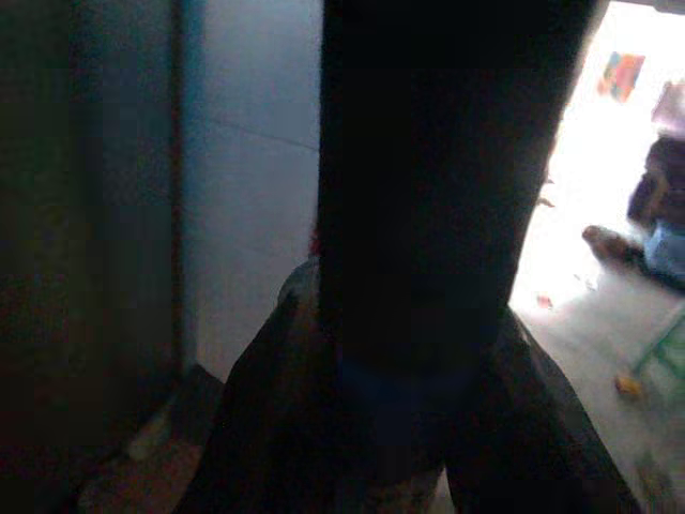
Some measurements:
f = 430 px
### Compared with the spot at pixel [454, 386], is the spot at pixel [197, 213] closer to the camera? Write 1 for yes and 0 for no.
0

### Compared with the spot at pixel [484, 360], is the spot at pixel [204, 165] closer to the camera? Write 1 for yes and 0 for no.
0

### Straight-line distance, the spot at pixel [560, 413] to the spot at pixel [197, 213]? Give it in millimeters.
936 millimetres.

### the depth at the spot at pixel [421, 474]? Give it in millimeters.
74 millimetres.

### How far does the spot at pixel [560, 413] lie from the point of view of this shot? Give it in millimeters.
61 millimetres.

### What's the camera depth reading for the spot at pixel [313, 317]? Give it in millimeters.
67 millimetres.

